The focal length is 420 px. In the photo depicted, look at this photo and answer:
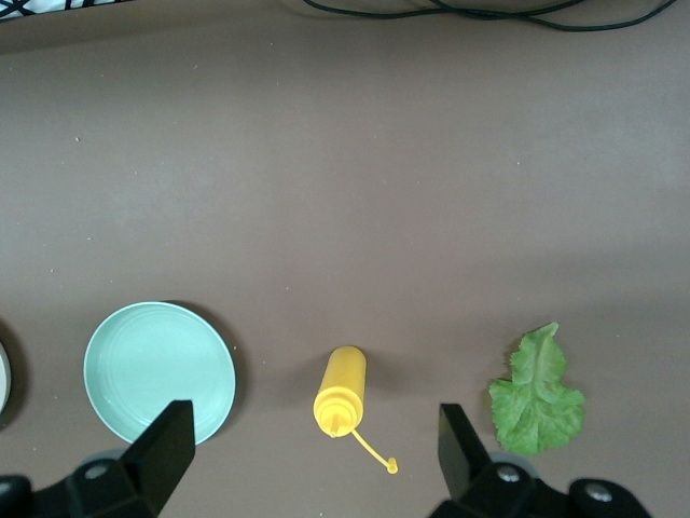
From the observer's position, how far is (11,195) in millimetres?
535

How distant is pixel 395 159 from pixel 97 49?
38.9 cm

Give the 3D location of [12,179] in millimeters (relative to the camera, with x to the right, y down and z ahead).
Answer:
(-432, -105, 532)

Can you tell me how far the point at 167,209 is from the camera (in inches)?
20.66

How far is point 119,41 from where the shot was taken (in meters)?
0.504

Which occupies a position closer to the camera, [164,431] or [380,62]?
[164,431]

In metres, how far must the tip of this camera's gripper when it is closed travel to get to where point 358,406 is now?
0.246

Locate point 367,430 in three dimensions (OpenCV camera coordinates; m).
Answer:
(0.025, 0.221, 0.545)

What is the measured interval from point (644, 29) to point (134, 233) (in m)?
0.652

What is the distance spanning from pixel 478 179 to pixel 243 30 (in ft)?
1.089

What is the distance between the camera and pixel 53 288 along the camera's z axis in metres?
0.547

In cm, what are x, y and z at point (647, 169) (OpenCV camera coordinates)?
(35.1, -10.7, 48.5)

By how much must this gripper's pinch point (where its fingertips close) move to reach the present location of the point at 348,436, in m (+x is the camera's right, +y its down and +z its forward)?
(0.012, 0.171, 0.383)

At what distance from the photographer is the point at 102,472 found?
0.344 feet

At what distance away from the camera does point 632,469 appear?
0.529 meters

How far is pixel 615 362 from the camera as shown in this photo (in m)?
0.514

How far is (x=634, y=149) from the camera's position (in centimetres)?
48.3

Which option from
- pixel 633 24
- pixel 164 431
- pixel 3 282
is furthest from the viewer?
pixel 3 282

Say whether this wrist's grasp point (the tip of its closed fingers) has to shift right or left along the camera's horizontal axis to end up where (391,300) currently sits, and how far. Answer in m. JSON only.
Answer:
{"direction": "right", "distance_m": 0.066}

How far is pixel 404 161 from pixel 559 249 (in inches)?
8.46

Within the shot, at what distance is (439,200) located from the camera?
50.3 centimetres

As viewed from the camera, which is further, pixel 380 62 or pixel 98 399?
pixel 98 399

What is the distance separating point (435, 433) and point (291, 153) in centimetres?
39.9

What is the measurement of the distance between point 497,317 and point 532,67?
0.298 metres

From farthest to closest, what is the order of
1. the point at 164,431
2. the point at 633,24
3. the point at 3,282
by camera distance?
the point at 3,282, the point at 633,24, the point at 164,431

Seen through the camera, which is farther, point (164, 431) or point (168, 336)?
point (168, 336)

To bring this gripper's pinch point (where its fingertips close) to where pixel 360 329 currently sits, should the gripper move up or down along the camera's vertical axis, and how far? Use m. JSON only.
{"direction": "down", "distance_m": 0.027}
